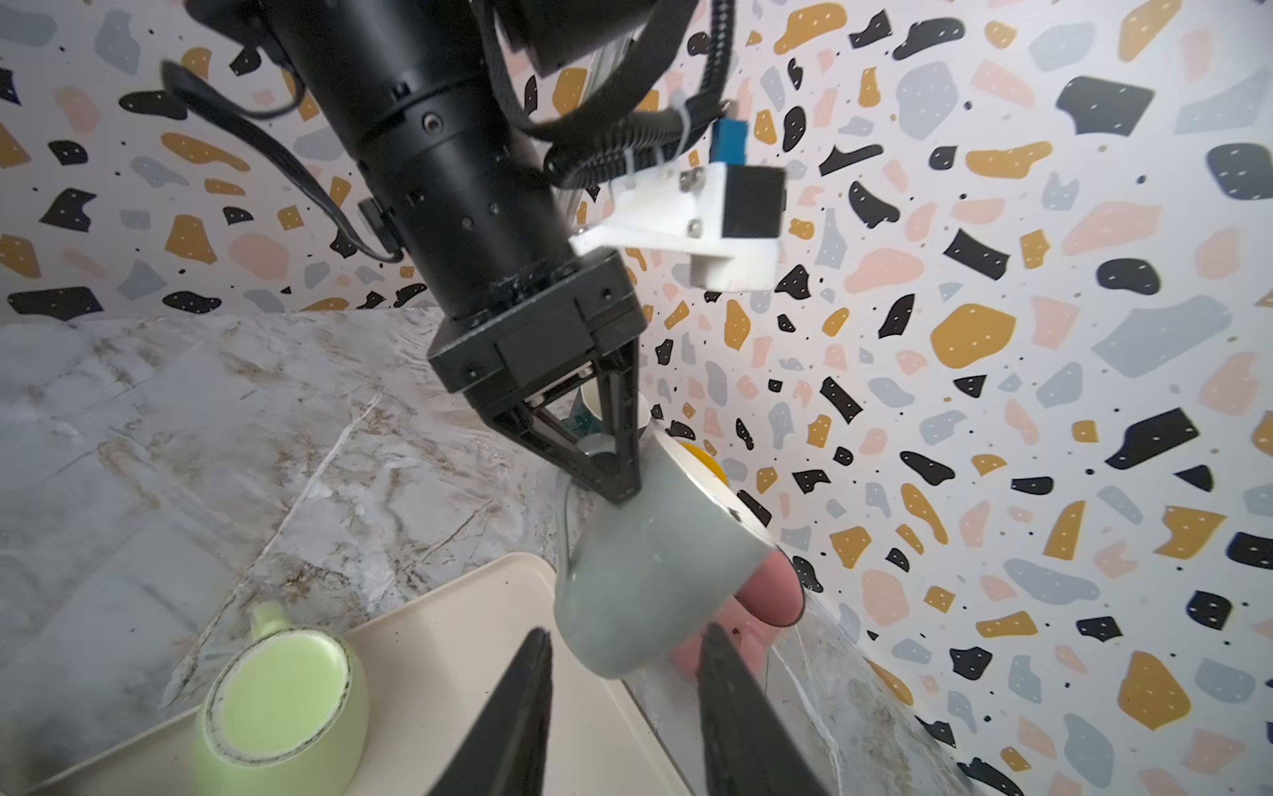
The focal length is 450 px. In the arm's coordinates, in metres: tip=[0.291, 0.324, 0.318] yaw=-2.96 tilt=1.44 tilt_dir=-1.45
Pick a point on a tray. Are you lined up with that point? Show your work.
Tray: pixel (435, 651)
Going straight down, the gripper lands: below the image
Error right in the image ≈ -0.034 m
Error up in the image ≈ 0.131 m
Image right, in the arm's axes = (cos(yaw), sin(yaw)) = (cos(-2.96), sin(-2.96)) = (-0.984, -0.181)
Image up, in the arm's axes = (-sin(yaw), cos(yaw)) = (0.181, -0.984)
Move = error right * image right + error up * image up = -0.034 * (-0.984, -0.181) + 0.131 * (0.181, -0.984) = (0.057, -0.123) m
Goal = tip + move = (0.291, 0.324) + (0.057, -0.123) = (0.348, 0.201) m
Length of the move = sqrt(0.057^2 + (-0.123)^2) = 0.136 m
Lined up (within 0.02 m)? 0.136 >= 0.02, so no
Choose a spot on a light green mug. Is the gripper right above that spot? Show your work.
Light green mug: pixel (280, 725)
Going straight down, the gripper lands: below the image
Error right in the image ≈ -0.092 m
Error up in the image ≈ 0.041 m
Image right, in the arm's axes = (cos(yaw), sin(yaw)) = (cos(-2.96), sin(-2.96)) = (-0.984, -0.181)
Image up, in the arm's axes = (-sin(yaw), cos(yaw)) = (0.181, -0.984)
Move = error right * image right + error up * image up = -0.092 * (-0.984, -0.181) + 0.041 * (0.181, -0.984) = (0.098, -0.024) m
Goal = tip + move = (0.291, 0.324) + (0.098, -0.024) = (0.389, 0.300) m
Length of the move = sqrt(0.098^2 + (-0.024)^2) = 0.101 m
Lined up (within 0.02 m)? 0.101 >= 0.02, so no
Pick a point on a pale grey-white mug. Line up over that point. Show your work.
Pale grey-white mug: pixel (665, 554)
Going straight down, the gripper lands: below the image
Error right in the image ≈ 0.045 m
Error up in the image ≈ 0.074 m
Image right, in the arm's axes = (cos(yaw), sin(yaw)) = (cos(-2.96), sin(-2.96)) = (-0.984, -0.181)
Image up, in the arm's axes = (-sin(yaw), cos(yaw)) = (0.181, -0.984)
Move = error right * image right + error up * image up = 0.045 * (-0.984, -0.181) + 0.074 * (0.181, -0.984) = (-0.031, -0.081) m
Goal = tip + move = (0.291, 0.324) + (-0.031, -0.081) = (0.260, 0.243) m
Length of the move = sqrt((-0.031)^2 + (-0.081)^2) = 0.087 m
Already lined up (within 0.02 m)? 0.087 >= 0.02, so no
